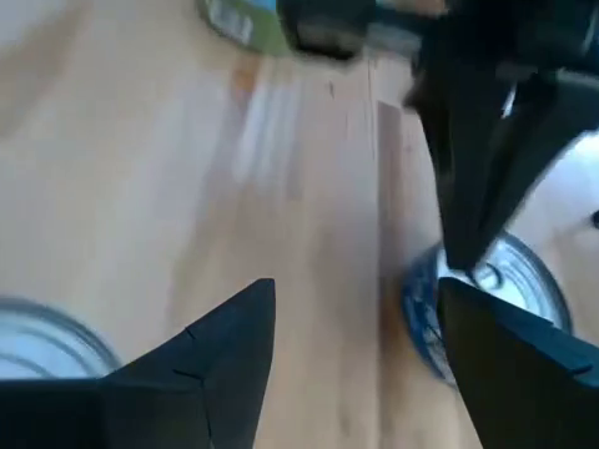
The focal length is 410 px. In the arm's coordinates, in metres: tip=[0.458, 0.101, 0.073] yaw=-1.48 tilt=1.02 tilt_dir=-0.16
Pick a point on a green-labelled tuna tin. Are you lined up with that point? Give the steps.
Green-labelled tuna tin: at (245, 20)
Spot straight below the gripper: (277, 370)
Error right in the image: about -0.043 m
Error up in the image: about 0.201 m
Image right, in the arm's axes = (cos(yaw), sin(yaw)) = (cos(-1.48), sin(-1.48)) = (0.091, -0.996)
Image up, in the arm's axes = (-sin(yaw), cos(yaw)) = (0.996, 0.091)
Move = error right * image right + error up * image up = -0.043 * (0.091, -0.996) + 0.201 * (0.996, 0.091) = (0.196, 0.061) m
New position = tip + move = (0.458, 0.101) + (0.196, 0.061) = (0.654, 0.162) m
Distance to move = sqrt(0.196^2 + 0.061^2) = 0.205 m
Lined up (within 0.02 m)? 0.205 >= 0.02, so no
